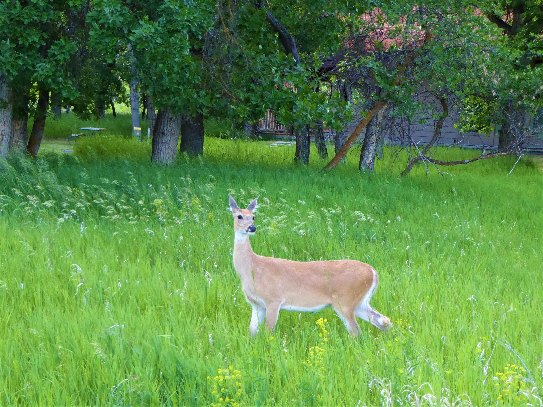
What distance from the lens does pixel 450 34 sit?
24.3 metres

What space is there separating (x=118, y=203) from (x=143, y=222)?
1.72 m

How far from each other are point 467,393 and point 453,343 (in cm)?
156

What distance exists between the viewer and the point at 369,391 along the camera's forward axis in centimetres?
661

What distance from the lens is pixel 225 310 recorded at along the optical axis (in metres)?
9.38

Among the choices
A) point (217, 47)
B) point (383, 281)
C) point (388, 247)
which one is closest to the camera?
point (383, 281)

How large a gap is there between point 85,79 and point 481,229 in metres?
13.9

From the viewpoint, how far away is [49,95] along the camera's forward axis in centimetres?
2931

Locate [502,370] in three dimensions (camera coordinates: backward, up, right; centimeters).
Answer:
(-724, -122, 169)

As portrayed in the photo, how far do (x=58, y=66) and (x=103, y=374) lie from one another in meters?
14.0

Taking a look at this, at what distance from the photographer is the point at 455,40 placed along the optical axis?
79.4 ft

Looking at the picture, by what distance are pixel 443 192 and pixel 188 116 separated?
787 cm

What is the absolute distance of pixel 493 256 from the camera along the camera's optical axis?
1365cm

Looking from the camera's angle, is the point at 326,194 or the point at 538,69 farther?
the point at 538,69

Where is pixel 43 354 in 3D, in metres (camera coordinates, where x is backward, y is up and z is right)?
(-7.43, -1.14, -1.71)

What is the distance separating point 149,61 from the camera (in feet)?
61.4

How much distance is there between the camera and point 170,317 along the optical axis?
27.9ft

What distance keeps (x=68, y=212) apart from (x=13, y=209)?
1071mm

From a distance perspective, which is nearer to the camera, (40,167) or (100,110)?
(40,167)

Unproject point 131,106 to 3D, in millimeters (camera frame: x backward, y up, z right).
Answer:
(-50375, 4925, -7120)

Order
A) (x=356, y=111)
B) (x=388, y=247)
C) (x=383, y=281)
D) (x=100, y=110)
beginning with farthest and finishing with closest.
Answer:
(x=100, y=110) > (x=356, y=111) > (x=388, y=247) > (x=383, y=281)

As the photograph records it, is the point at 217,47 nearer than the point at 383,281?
No

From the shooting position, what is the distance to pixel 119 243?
519 inches
